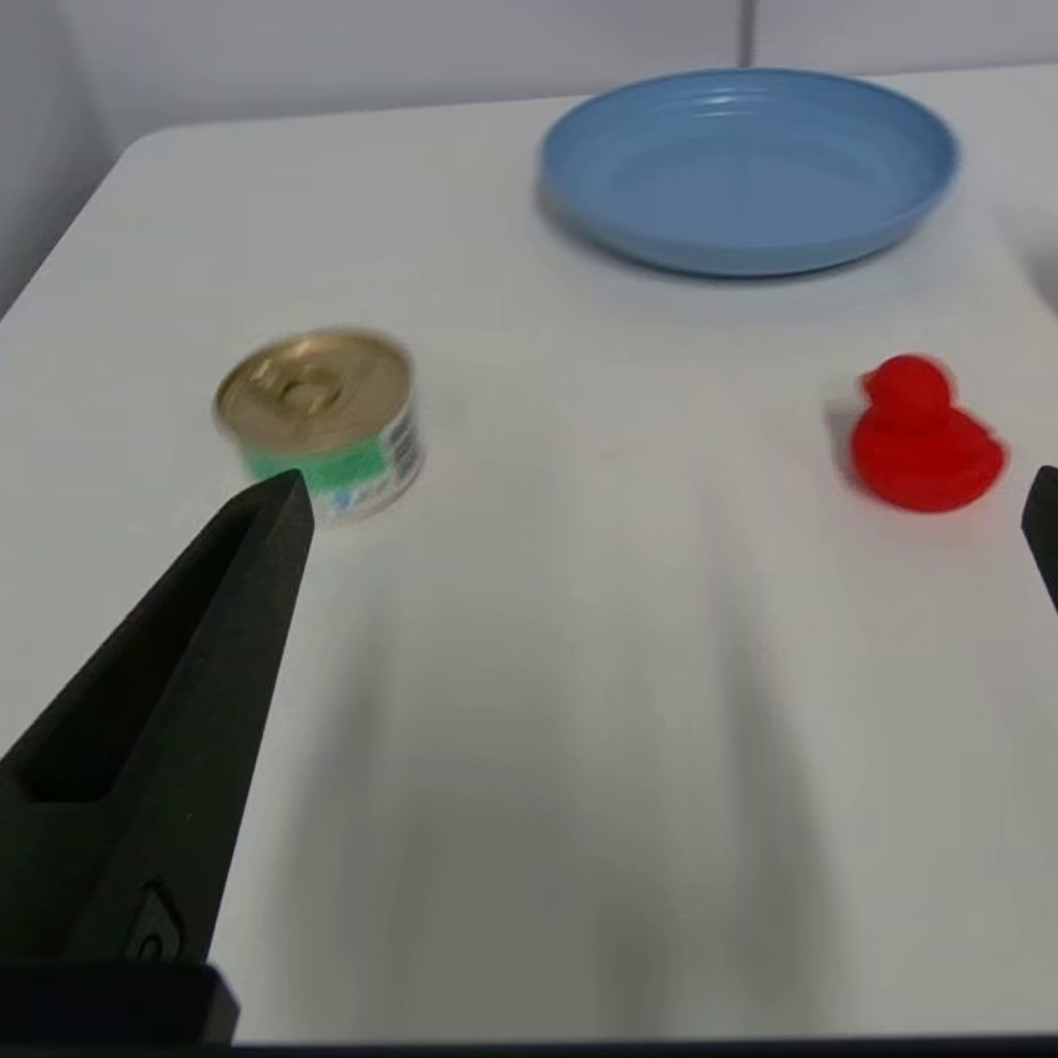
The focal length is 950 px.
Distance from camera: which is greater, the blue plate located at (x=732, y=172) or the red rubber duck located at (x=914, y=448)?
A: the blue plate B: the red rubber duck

A

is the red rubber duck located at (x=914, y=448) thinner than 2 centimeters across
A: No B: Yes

A

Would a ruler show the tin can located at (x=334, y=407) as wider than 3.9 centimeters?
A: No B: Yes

B

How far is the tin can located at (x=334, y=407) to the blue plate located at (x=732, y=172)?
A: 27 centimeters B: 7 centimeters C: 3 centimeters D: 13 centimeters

A

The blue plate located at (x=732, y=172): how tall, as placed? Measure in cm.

2 centimeters

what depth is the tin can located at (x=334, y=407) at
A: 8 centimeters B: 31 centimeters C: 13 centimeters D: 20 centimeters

B

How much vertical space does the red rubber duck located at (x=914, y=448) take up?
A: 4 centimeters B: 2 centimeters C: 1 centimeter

A

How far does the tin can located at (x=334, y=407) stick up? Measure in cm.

4 centimeters

